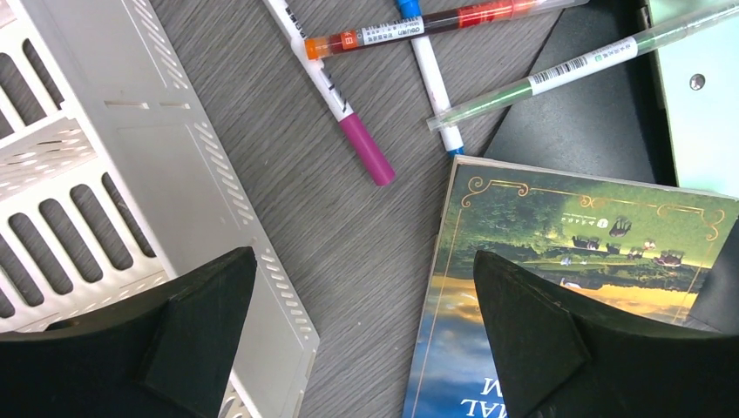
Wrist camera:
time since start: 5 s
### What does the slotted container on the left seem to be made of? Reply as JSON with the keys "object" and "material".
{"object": "slotted container", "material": "plastic"}

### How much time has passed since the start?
5 seconds have passed since the start.

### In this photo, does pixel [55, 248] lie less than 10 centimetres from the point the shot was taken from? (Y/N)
N

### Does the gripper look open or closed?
The gripper is open, with a wide gap between its two black fingers.

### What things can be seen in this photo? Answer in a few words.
White slotted basket, markers and pens, illustrated book or box, dark panel, black gripper fingers

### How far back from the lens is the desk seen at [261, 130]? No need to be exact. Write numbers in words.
twenty-two centimetres

